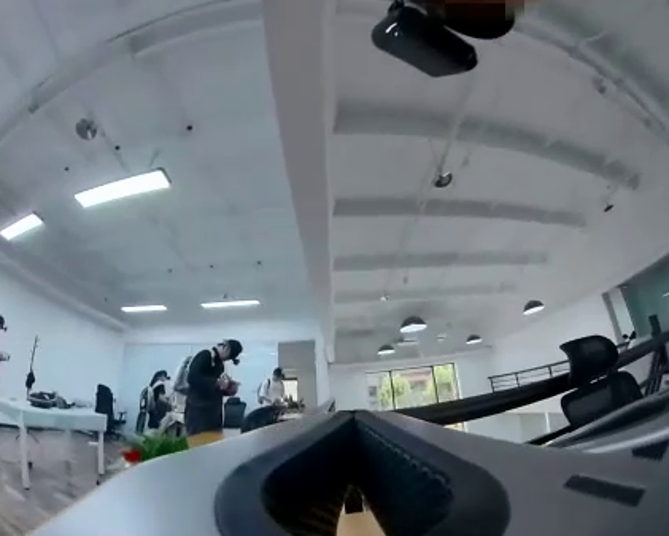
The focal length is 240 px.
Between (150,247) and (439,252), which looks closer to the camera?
(150,247)

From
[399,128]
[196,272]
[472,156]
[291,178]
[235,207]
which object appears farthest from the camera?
[196,272]

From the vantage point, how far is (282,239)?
172.11 inches

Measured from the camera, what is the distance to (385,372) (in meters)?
7.146

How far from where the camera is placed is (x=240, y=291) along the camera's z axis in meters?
6.059

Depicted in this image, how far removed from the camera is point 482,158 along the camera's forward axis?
9.761 ft

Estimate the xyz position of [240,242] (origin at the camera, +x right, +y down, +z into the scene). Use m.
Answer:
(-1.726, -0.487, 4.334)

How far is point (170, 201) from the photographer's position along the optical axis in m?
3.259

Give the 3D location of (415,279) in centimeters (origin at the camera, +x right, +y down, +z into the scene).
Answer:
(205.2, 26.0, 587.6)

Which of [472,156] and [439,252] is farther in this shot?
[439,252]

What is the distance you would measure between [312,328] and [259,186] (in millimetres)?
3811

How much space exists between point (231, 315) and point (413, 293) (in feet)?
16.389

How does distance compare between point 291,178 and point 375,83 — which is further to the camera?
point 375,83

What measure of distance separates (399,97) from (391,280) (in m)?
4.222

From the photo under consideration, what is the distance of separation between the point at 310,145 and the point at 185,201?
10.068ft

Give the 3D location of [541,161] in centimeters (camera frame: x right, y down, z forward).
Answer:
(314.3, -176.0, 287.8)

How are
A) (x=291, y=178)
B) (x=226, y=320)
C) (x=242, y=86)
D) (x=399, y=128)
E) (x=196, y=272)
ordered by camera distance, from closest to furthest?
(x=291, y=178) → (x=242, y=86) → (x=399, y=128) → (x=196, y=272) → (x=226, y=320)

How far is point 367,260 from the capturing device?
513.0 cm

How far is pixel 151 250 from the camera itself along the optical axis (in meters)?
4.143

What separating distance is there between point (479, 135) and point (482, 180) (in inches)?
38.84

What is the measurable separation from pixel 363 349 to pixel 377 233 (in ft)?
14.758

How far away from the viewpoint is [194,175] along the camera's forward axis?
116.31 inches

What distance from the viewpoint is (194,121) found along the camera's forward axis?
231.1cm
